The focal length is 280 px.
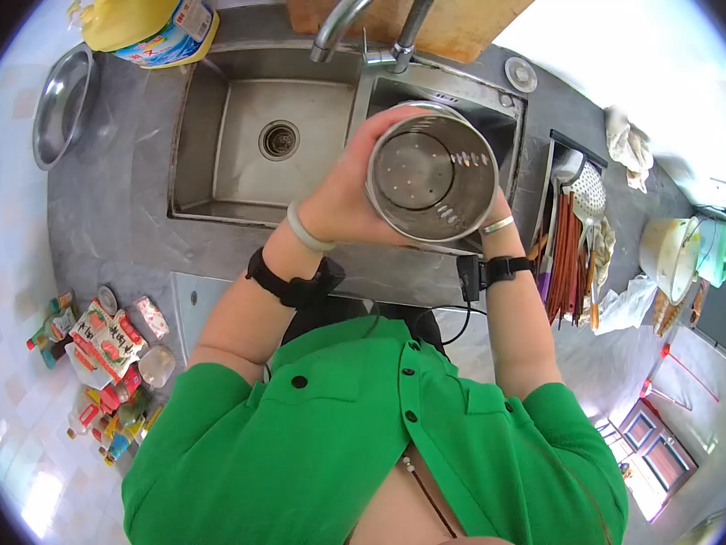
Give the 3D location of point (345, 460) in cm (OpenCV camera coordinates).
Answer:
(-1.2, 12.7, 15.8)

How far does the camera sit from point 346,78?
1.991 ft

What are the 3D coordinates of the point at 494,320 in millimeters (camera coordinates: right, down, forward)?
(187, 68, 362)

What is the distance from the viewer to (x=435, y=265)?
1.793 feet

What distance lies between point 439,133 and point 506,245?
0.19m

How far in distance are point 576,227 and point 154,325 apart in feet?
3.28

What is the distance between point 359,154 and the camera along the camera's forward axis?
0.20 meters

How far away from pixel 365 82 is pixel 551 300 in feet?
1.90

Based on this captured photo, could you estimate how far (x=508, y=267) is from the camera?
1.156 feet

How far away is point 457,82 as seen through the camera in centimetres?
44.6

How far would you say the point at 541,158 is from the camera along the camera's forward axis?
0.48 meters

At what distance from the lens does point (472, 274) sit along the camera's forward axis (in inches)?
15.20

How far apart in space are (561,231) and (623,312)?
58.0 centimetres

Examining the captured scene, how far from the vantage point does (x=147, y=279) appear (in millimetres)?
526

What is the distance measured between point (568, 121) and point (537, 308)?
489 millimetres

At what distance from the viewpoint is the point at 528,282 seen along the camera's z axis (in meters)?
0.34

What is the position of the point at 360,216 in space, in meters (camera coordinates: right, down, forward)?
(-0.002, -0.046, 0.225)

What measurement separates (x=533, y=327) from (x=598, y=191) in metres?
0.39
